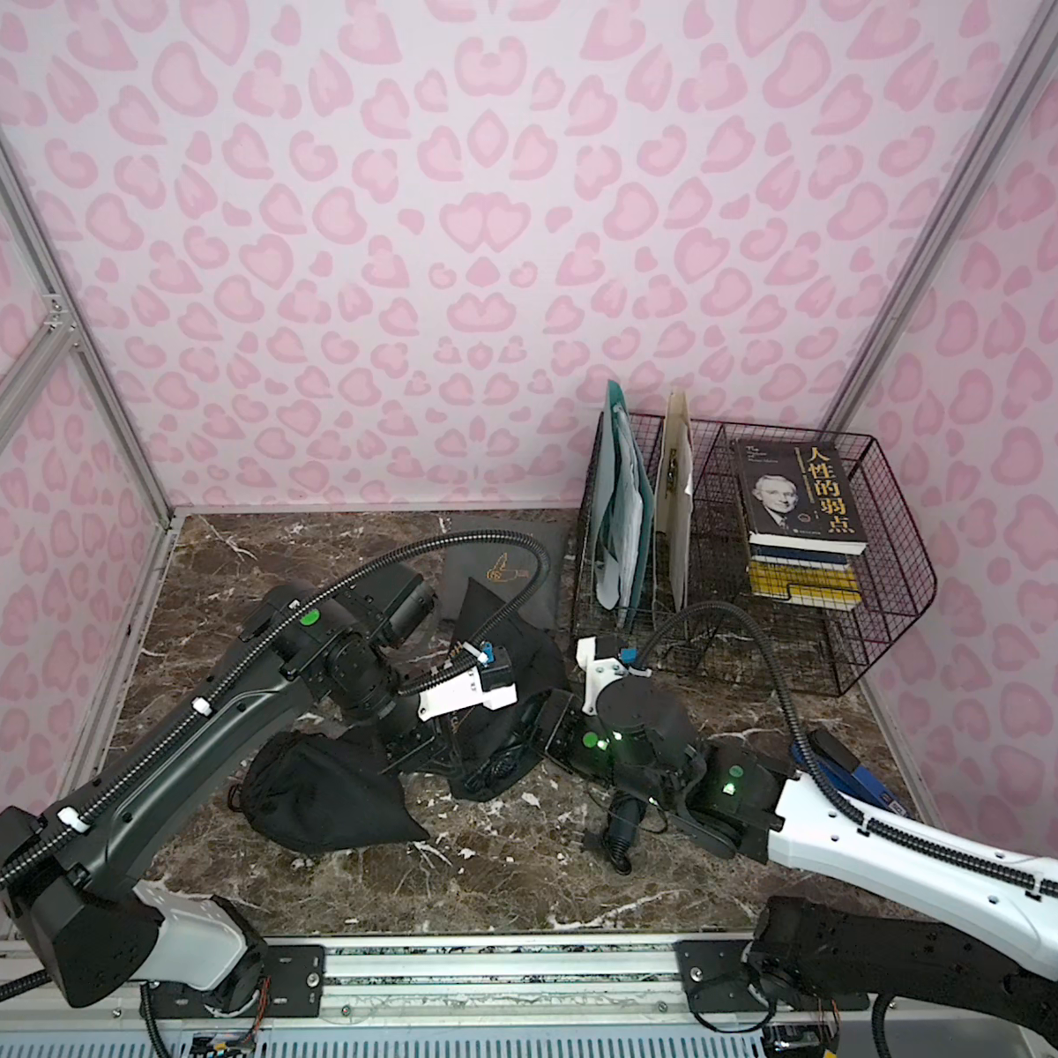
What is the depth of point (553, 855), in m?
0.84
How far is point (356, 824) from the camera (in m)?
0.81
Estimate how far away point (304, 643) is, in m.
0.47
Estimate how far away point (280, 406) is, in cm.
111.1
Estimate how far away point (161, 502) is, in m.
1.25
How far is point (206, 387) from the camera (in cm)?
107.4
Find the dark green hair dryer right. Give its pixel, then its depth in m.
(614, 839), 0.832 m
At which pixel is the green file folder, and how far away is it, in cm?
(625, 555), 91.9 cm
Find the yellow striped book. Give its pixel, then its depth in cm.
(829, 576), 95.3 cm
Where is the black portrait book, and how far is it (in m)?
(797, 492), 0.940 m
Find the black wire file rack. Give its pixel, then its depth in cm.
(747, 530), 89.4 cm
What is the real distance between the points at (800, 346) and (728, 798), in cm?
78.7
